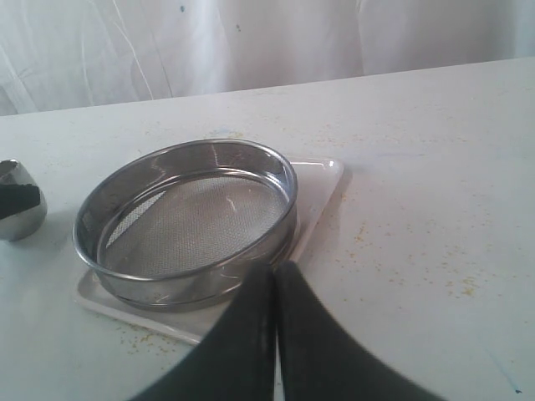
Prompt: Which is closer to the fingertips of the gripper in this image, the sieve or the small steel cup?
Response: sieve

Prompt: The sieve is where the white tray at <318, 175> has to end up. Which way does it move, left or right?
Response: left

